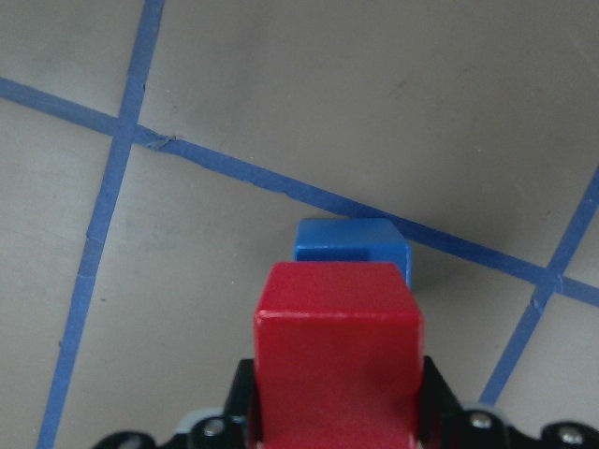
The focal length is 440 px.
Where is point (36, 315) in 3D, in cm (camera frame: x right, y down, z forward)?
(-15.0, 5.2, 24.7)

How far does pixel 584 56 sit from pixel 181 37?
19.5 centimetres

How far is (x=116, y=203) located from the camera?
231 millimetres

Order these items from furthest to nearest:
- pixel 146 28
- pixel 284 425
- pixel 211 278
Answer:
pixel 211 278 > pixel 146 28 > pixel 284 425

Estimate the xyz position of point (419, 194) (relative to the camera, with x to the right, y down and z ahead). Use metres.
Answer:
(0.061, -0.016, 0.226)

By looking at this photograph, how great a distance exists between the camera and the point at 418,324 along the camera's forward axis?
5.02 inches

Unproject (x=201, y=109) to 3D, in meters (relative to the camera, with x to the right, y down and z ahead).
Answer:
(-0.050, -0.058, 0.219)

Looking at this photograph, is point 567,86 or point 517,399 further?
point 517,399

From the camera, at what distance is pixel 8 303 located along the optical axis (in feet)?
0.81

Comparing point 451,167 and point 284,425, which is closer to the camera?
point 284,425

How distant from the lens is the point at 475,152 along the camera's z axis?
0.22 m

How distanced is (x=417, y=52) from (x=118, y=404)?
10.11 inches

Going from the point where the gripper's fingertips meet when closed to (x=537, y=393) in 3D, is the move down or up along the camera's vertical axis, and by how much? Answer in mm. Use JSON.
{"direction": "down", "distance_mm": 40}

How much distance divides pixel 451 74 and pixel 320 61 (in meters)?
0.06

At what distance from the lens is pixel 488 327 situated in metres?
0.24

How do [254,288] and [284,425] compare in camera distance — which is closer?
[284,425]

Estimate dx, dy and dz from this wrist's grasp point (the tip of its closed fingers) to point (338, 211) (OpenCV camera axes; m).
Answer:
(0.008, -0.064, 0.068)

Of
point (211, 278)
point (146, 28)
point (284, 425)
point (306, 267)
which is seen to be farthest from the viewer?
point (211, 278)

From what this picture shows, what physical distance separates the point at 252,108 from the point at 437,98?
9.2 cm

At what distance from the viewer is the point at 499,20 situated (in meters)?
0.21

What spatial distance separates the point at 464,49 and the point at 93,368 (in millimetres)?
265

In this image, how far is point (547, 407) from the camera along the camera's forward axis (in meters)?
0.25

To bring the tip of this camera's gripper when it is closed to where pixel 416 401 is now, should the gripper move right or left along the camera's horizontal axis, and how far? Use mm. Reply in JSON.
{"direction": "right", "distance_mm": 23}

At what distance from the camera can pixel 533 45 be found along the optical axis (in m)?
0.21

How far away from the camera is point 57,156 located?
22.6cm

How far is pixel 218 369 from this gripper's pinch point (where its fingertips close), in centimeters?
11.3

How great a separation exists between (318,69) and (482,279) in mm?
140
